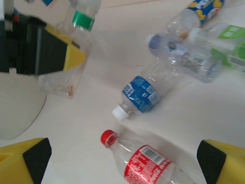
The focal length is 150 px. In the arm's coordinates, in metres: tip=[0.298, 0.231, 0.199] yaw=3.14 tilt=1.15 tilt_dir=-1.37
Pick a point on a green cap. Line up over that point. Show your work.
Green cap: pixel (82, 19)
Spot straight below the gripper: (165, 174)
Gap right in the picture ~ -0.059 m
Gap up in the picture ~ 0.181 m
Picture right, in the arm's axes = (cos(yaw), sin(yaw)) = (cos(3.14), sin(3.14)) = (-1.000, 0.002)
Picture up, in the arm's axes = (-sin(yaw), cos(yaw)) = (-0.002, -1.000)
Move = gap right * picture right + gap up * picture up = -0.059 * (-1.000, 0.002) + 0.181 * (-0.002, -1.000) = (0.059, -0.181) m
New position = tip + move = (0.298, 0.231) + (0.059, -0.181) = (0.357, 0.050) m
Length of the move = sqrt(0.059**2 + (-0.181)**2) = 0.190 m
Lined up before moving (within 0.02 m)? 0.190 >= 0.02, so no
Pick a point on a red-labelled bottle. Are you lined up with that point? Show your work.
Red-labelled bottle: pixel (148, 164)
Spot straight below the gripper: (165, 174)
Gap right in the picture ~ -0.020 m
Gap up in the picture ~ 0.013 m
Picture right, in the arm's axes = (cos(yaw), sin(yaw)) = (cos(3.14), sin(3.14)) = (-1.000, 0.002)
Picture up, in the arm's axes = (-sin(yaw), cos(yaw)) = (-0.002, -1.000)
Move = gap right * picture right + gap up * picture up = -0.020 * (-1.000, 0.002) + 0.013 * (-0.002, -1.000) = (0.020, -0.013) m
New position = tip + move = (0.298, 0.231) + (0.020, -0.013) = (0.318, 0.218) m
Length of the move = sqrt(0.020**2 + (-0.013)**2) = 0.024 m
Lined up (within 0.02 m)? 0.024 >= 0.02, so no
